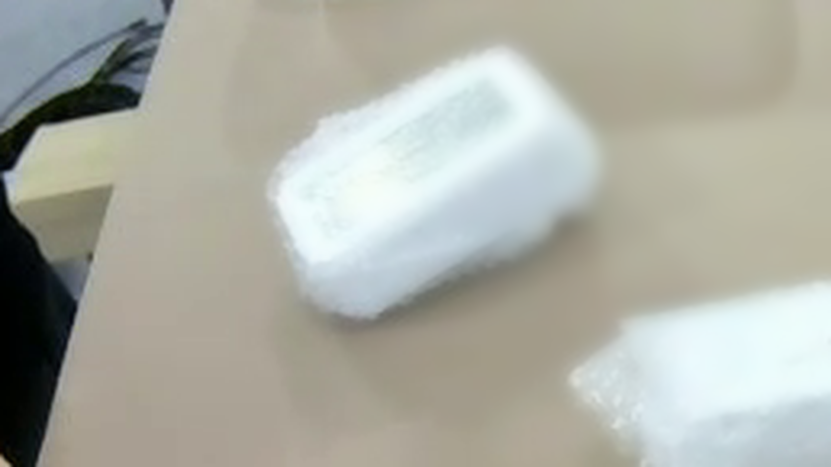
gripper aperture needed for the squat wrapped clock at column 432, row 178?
Approximately 10.0 cm
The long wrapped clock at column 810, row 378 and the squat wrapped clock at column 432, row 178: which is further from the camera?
The squat wrapped clock
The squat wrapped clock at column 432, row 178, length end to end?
Approximately 15.2 cm
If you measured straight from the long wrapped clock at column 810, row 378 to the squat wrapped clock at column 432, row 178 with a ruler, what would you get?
Approximately 20.5 cm
